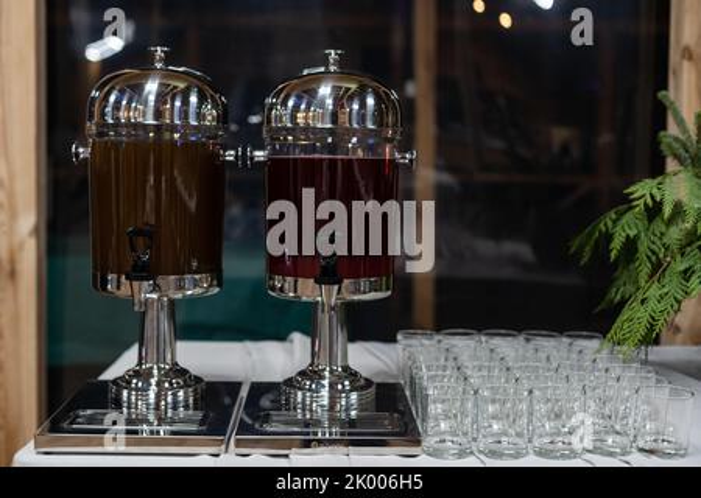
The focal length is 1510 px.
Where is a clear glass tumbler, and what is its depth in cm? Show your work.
Pixel: (611, 416)
Edges: (606, 374), (614, 456)
Size in pixels = sqrt((614 - 606)**2 + (456 - 374)**2) = 82 px
Actual size ~ 10.0 cm
Distance from the camera = focal length * actual size / size in pixels = 1510 * 10.0 / 82 = 184.1 cm
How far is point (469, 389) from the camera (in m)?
1.809
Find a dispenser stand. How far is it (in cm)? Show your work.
Pixel: (147, 403)
Edges: (35, 436), (240, 383)
Size in pixels = sqrt((240 - 35)**2 + (436 - 383)**2) = 212 px
Actual size ~ 27.7 cm
Distance from the camera = focal length * actual size / size in pixels = 1510 * 27.7 / 212 = 197.3 cm
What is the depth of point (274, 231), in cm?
203.5
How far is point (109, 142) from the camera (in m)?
1.993
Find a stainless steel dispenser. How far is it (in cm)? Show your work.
Pixel: (153, 252)
Edges: (147, 448), (159, 47)
Size in pixels = sqrt((159 - 147)**2 + (448 - 47)**2) = 401 px
Actual size ~ 53.1 cm
Distance from the camera = focal length * actual size / size in pixels = 1510 * 53.1 / 401 = 200.0 cm
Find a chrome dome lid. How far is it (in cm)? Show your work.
Pixel: (156, 103)
Edges: (88, 103), (225, 103)
Size in pixels = 225 - 88 = 137 px
Actual size ~ 18.1 cm
Distance from the camera = focal length * actual size / size in pixels = 1510 * 18.1 / 137 = 199.5 cm
